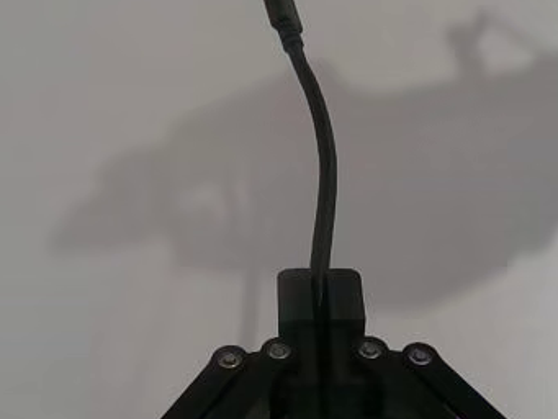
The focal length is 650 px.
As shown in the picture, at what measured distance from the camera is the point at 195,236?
0.804 ft

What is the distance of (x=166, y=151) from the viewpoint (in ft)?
0.853

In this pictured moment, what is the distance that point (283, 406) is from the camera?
15.2 cm

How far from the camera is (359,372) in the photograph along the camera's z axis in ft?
0.519

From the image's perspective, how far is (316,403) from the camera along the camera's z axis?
0.152 m

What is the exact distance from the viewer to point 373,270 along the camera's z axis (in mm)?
228

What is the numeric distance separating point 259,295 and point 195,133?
0.240 feet

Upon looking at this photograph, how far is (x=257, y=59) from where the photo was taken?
0.897 feet

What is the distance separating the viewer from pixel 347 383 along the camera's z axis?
15.6 centimetres

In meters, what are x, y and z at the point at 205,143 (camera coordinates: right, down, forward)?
(-0.029, -0.026, 0.260)

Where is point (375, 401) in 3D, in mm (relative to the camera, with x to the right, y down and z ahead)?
(23, 47, 153)

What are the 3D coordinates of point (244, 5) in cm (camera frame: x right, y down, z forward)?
(-1.5, -8.8, 28.6)

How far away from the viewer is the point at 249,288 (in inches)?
9.22
